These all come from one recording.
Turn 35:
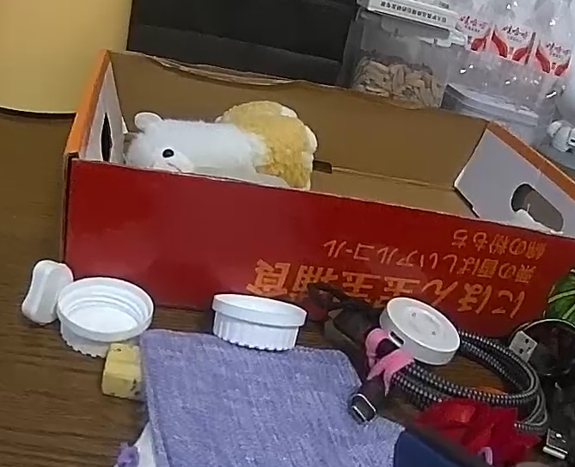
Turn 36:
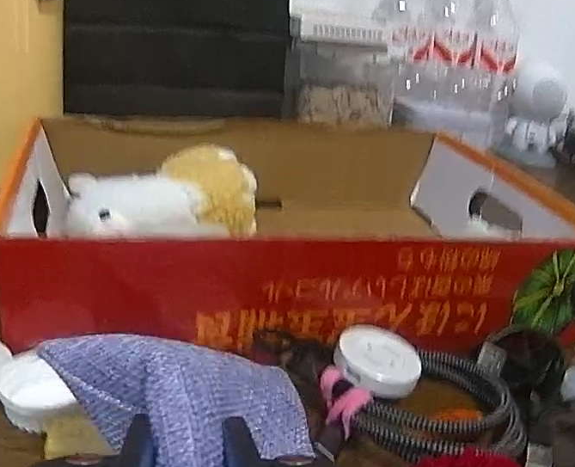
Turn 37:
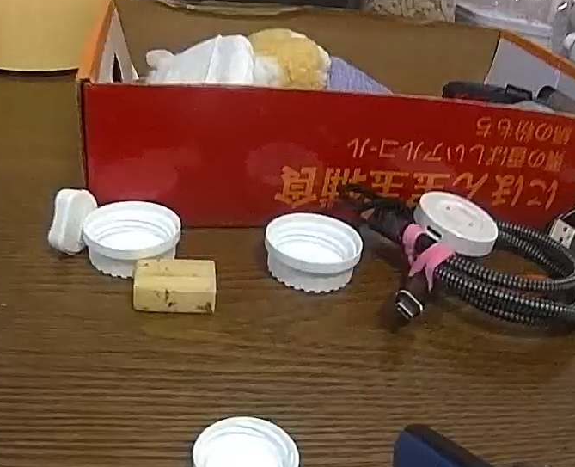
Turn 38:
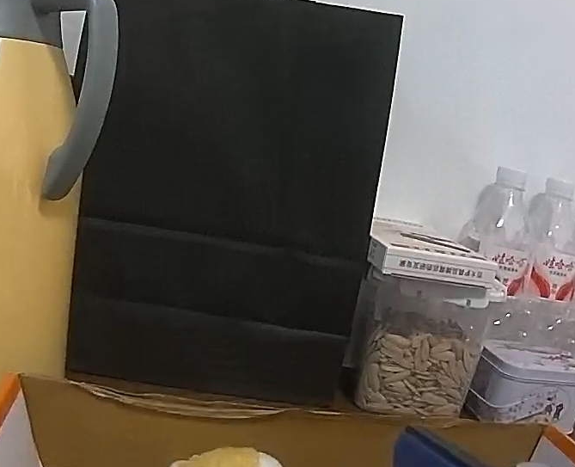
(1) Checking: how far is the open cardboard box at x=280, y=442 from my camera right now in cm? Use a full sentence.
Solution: The open cardboard box at x=280, y=442 is at a depth of 34.2 cm.
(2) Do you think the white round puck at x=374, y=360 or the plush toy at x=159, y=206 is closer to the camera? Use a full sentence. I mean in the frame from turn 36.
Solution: Between the white round puck at x=374, y=360 and the plush toy at x=159, y=206, the lens is nearest to the white round puck.
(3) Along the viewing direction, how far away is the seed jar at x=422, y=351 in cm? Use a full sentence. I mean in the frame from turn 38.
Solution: From the lens, the seed jar at x=422, y=351 is about 52.1 cm away.
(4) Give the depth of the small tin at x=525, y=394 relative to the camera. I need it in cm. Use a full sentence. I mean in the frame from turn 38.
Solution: From the look of it, the small tin at x=525, y=394 is 53.3 cm from the camera.
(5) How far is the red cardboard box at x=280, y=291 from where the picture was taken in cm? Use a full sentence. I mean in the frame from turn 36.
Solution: The red cardboard box at x=280, y=291 appears at a camera distance of 28.3 cm.
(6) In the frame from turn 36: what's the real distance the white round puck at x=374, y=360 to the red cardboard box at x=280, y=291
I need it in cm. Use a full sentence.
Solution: Measured in 3D, the distance from the white round puck at x=374, y=360 to the red cardboard box at x=280, y=291 is 5.2 cm.
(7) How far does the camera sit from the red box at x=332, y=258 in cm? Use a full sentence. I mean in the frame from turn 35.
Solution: The red box at x=332, y=258 is at a depth of 29.7 cm.
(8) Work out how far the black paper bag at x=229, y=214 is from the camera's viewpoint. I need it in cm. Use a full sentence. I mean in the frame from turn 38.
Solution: The camera is separated from the black paper bag at x=229, y=214 by 50.5 cm.
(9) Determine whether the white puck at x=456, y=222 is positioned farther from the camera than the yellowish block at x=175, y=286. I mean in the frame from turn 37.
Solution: Yep
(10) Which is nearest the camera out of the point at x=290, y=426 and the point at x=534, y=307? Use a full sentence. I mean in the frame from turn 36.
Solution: Checking the point at x=290, y=426 against the point at x=534, y=307, the one with less depth is the point at x=290, y=426.
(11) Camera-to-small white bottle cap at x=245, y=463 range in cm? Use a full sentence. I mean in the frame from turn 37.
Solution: The small white bottle cap at x=245, y=463 sits 17.3 cm from the camera.
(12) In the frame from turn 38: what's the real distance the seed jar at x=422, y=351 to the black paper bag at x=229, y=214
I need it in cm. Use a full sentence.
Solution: In the real scene, the seed jar at x=422, y=351 and the black paper bag at x=229, y=214 are separated by 19.5 cm, point to point.
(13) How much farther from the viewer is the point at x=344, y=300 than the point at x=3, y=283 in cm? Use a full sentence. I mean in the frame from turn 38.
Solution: The point at x=344, y=300 is farther from the camera than the point at x=3, y=283 by 16.7 cm.
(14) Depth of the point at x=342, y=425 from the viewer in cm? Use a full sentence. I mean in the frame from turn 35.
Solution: The image puts the point at x=342, y=425 at a depth of 23.0 cm.
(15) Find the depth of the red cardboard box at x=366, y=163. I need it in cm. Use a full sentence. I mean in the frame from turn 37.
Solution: Along the camera's viewing axis, the red cardboard box at x=366, y=163 is 29.3 cm out.
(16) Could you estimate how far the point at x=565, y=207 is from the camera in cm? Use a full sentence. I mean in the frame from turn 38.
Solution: The point at x=565, y=207 is at a depth of 63.7 cm.
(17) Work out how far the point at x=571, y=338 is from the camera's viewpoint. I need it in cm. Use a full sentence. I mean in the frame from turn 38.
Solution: In camera coordinates, the point at x=571, y=338 has a depth of 62.0 cm.
